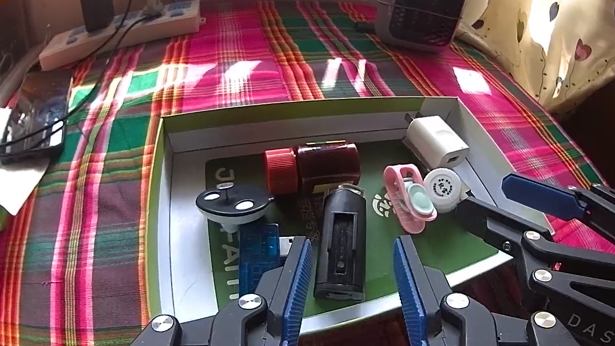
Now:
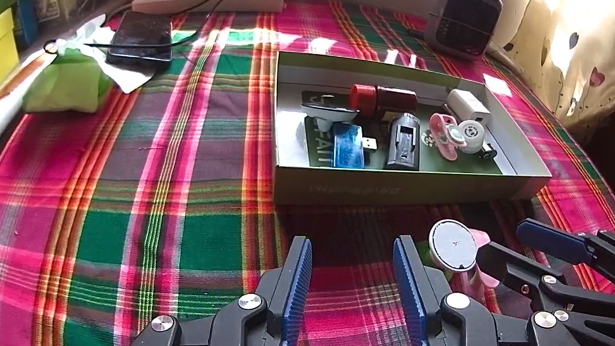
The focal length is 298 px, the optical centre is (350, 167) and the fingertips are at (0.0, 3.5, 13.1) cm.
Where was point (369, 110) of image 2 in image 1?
[290, 186]
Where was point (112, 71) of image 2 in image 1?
[1, 182]
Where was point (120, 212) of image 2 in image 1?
out of view
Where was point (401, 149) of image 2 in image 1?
[335, 259]
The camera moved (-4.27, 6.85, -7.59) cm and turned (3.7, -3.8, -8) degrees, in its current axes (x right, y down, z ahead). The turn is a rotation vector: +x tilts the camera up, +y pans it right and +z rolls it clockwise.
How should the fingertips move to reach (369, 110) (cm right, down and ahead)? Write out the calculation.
In image 1: (290, 186)
Lens distortion: small
Corrected for the turn = (290, 186) rotated by (-3.7, 3.8, 8) degrees = (307, 198)
Disparity in y = 198 - 110 = 88 px
Pixels from centre = 198 - 167 = 31 px
Depth = (focal length · move down - pixels from centre · move ahead) / disparity = (298 · 6.85 - 31 · (-7.59)) / 88 = (2041.3 - (-235.29)) / 88 = 2276.59 / 88 = 25.9 cm
Right of the camera ≈ 1.7 cm
Down from the camera ≈ -5.1 cm
Offset = (right, down, depth) - fingertips = (1.7, -5.1, 25.9) - (0.0, 3.5, 13.1) = (1.7, -8.6, 12.8) cm
Is that point where the fingertips would close? no
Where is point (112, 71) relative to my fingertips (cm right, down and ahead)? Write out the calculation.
In image 1: (1, 182)
Lens distortion: too large to triangulate
Estimated depth ≈ 19.4 cm
Right of the camera ≈ -21.4 cm
Down from the camera ≈ -8.7 cm
Offset = (right, down, depth) - fingertips = (-21.4, -8.7, 19.4) - (0.0, 3.5, 13.1) = (-21.4, -12.2, 6.3) cm
Is that point where the fingertips would close? no
